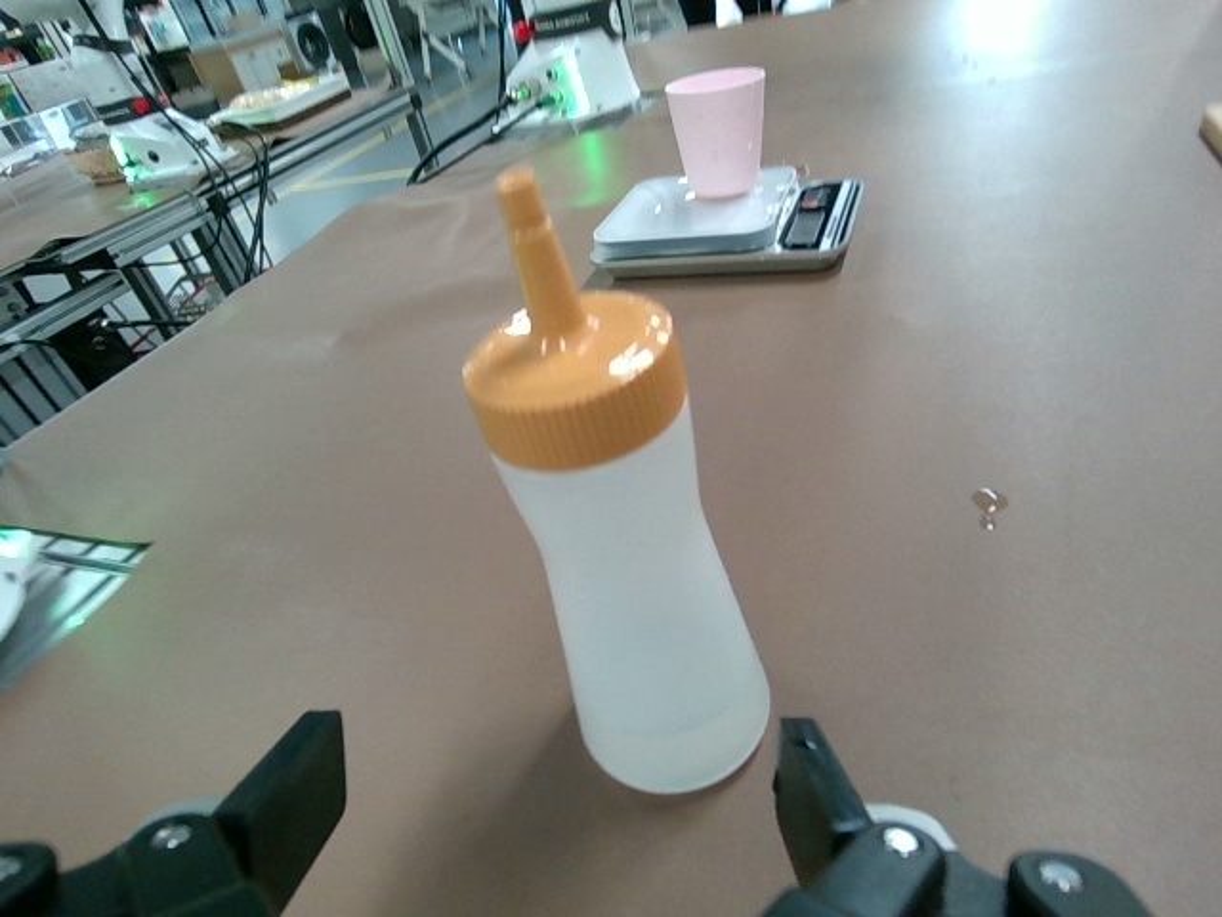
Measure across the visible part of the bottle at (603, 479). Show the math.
Real size: about 4.7 cm
Opposite edges: (515, 504), (694, 454)
Size in the image = sqrt((694 - 515)^2 + (504 - 454)^2) = 186 px
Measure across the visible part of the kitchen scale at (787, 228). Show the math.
Real size: about 19.8 cm
Opposite edges: (601, 225), (855, 217)
Size in the image = sqrt((855 - 601)^2 + (225 - 217)^2) = 254 px
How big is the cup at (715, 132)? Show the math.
Real size: about 9.8 cm
Opposite edges: (715, 71), (715, 197)
Size in the image = 197 - 71 = 126 px
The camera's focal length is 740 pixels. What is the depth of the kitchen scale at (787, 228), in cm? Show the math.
Depth = focal length * real size / size in the image = 740 * 19.8 / 254 = 57.7 cm
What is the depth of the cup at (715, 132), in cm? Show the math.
Depth = focal length * real size / size in the image = 740 * 9.8 / 126 = 57.6 cm
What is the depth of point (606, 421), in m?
0.16
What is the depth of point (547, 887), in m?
0.23
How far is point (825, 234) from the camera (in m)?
0.54
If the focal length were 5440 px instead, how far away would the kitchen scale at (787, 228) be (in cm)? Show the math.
Depth = focal length * real size / size in the image = 5440 * 19.8 / 254 = 424.1 cm
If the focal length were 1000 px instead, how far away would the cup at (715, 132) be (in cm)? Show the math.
Depth = focal length * real size / size in the image = 1000 * 9.8 / 126 = 77.8 cm
